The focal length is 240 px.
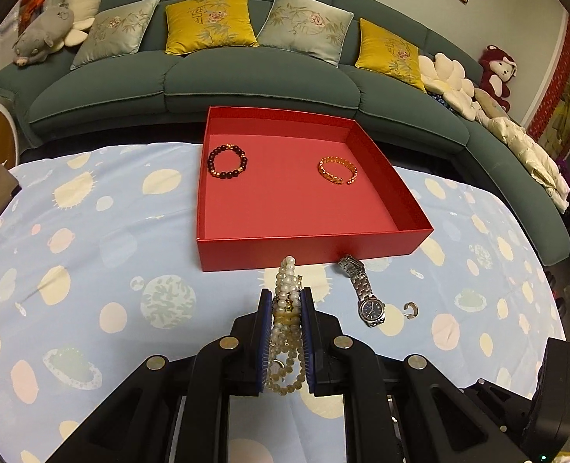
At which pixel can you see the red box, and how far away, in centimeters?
(314,248), 20.6 centimeters

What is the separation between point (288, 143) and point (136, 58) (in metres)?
0.898

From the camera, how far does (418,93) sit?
918 millimetres

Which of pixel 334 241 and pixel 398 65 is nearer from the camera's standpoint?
pixel 334 241

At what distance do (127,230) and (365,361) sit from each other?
9.64 inches

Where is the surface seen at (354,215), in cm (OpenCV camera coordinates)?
(8.5, -2.0, 28.9)

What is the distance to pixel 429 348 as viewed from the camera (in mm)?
194

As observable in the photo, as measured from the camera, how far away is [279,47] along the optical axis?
0.894 metres

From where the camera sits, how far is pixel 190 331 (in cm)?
17.1

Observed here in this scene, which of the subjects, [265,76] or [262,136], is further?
[265,76]

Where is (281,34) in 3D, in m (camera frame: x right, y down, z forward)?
(-0.018, -0.927, 0.851)

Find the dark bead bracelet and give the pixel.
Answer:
(227, 161)

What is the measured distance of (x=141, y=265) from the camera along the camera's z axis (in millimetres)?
195

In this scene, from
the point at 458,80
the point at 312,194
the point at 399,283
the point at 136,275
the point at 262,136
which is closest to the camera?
the point at 136,275

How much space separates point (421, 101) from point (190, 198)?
1101mm

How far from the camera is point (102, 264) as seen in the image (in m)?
0.184

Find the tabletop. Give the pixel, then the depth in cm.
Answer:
(92, 248), 19.0 cm

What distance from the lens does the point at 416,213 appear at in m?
0.254

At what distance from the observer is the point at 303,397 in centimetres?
15.4

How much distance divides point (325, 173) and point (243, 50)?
85.4cm
